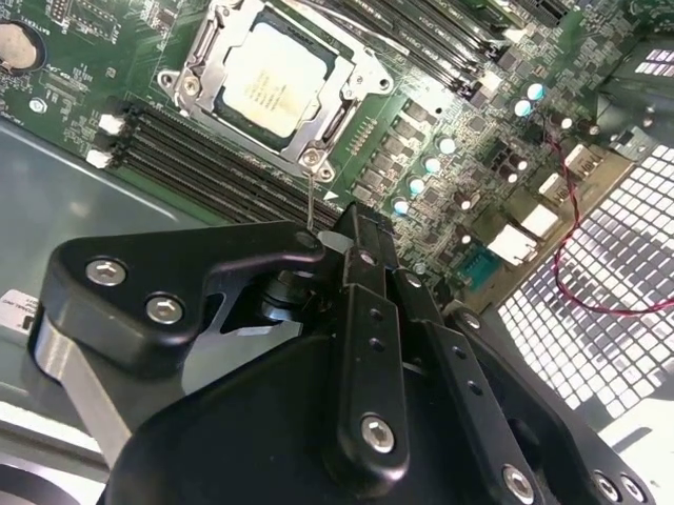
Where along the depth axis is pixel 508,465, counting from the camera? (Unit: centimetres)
Approximately 6.9cm.
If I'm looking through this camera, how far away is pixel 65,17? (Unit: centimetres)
About 19.7cm.
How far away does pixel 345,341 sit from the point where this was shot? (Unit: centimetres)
Somewhere near 8.3cm.
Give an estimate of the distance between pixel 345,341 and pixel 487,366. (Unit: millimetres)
It's about 47mm.
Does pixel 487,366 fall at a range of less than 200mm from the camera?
yes
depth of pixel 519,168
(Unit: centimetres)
22.2cm, roughly.
